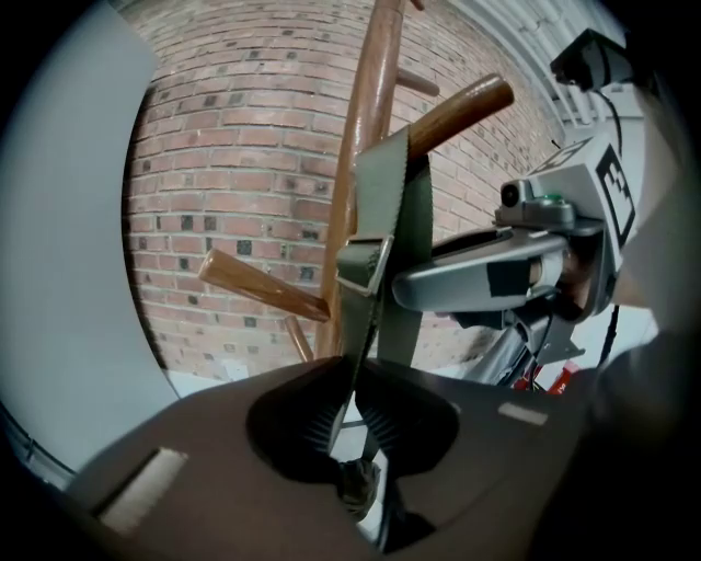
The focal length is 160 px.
I need to know if pixel column 318, row 179 is closer than 30 centimetres to the camera. (yes/no)

No.

Is the gap between the camera and pixel column 467, row 192 smaller than 20 centimetres? (yes/no)

No.

Compute the depth of pixel column 312, row 136 in camera coordinates. I need it in cm. Round it.

The estimated depth of pixel column 312, row 136 from the camera is 34 centimetres.

How far is pixel column 318, row 179 located from pixel column 467, row 192 (cm)? Round it.

Taking depth into account, pixel column 318, row 179 and pixel column 467, row 192 are 52 centimetres apart.

Tell me how far it is between pixel column 312, row 136 and pixel column 238, row 218. I need it in cm. Round it.

The segment joining pixel column 312, row 136 and pixel column 238, row 218 has a length of 29 centimetres.

Could you estimate how far pixel column 457, row 264 is from the camera (cm)? Round it.

The depth of pixel column 457, row 264 is 7 centimetres.

